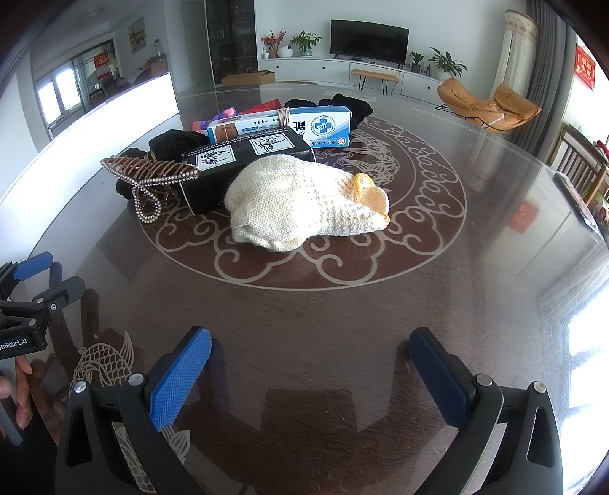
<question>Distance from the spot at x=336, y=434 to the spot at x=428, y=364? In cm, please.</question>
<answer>5.1 cm</answer>
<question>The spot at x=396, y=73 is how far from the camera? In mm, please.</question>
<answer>1898 mm</answer>
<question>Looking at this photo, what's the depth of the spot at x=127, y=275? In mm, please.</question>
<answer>130 mm</answer>
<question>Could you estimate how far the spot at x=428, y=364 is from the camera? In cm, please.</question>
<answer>8.3 cm</answer>
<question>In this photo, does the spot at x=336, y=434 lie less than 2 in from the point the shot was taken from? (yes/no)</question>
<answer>No</answer>
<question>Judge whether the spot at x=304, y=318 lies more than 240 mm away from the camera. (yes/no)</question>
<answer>No</answer>
